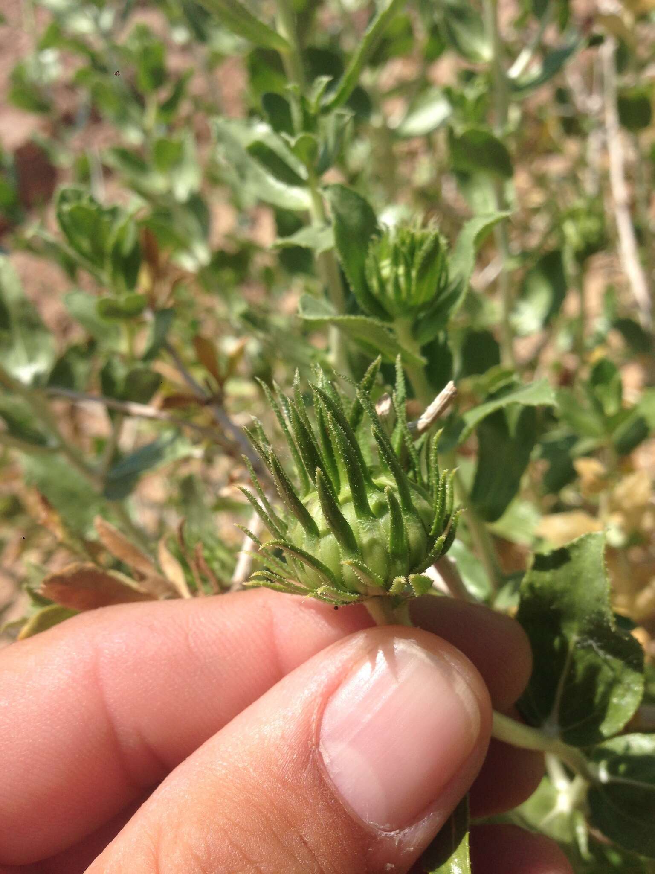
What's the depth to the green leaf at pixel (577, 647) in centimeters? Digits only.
12.5
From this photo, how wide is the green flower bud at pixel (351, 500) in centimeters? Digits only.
2.0
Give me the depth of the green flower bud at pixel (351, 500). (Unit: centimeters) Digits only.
10.3
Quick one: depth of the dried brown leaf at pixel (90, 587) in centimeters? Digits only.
13.5
